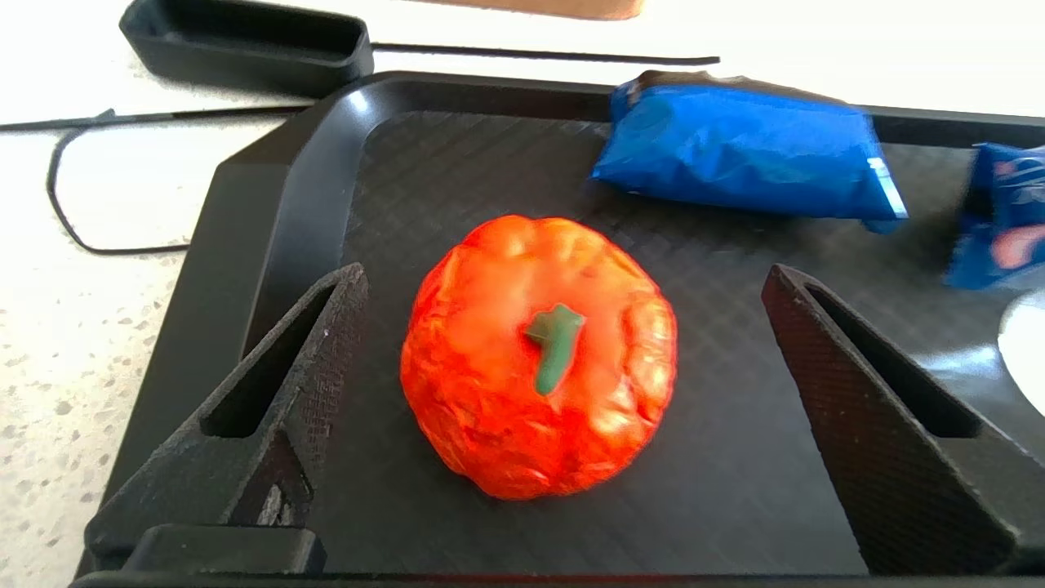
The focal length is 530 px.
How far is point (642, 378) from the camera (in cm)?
13.5
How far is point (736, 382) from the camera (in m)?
0.191
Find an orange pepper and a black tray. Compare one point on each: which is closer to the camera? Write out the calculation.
Orange pepper: at (539, 355), depth ≈ 12.9 cm
Black tray: at (269, 188), depth ≈ 18.4 cm
Comparison: 12.9 < 18.4
Closer to the camera: orange pepper
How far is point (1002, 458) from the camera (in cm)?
7.3
